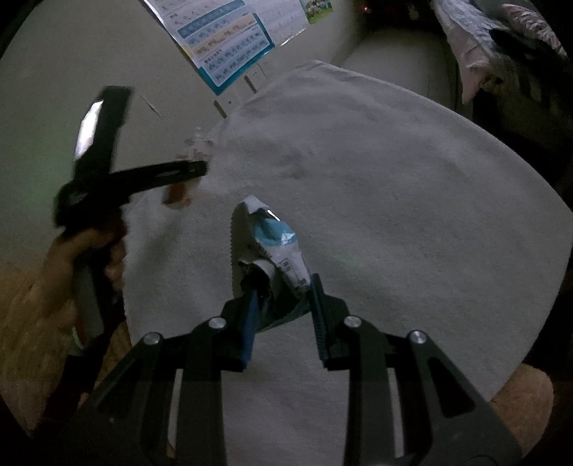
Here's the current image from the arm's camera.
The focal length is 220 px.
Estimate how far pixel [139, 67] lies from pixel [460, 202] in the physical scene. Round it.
Looks like 72 cm.
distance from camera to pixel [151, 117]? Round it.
Looks like 47 cm.
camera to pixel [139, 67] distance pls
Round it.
It's roughly 37 cm from the lens.
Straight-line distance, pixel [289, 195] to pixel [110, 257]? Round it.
Just about 18 cm.
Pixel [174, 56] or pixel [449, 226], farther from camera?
My answer is pixel [174, 56].
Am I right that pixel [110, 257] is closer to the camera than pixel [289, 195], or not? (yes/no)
yes
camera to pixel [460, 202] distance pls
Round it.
The camera is 15 cm from pixel [460, 202].
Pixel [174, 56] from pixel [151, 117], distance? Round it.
Somewhere around 20 cm.
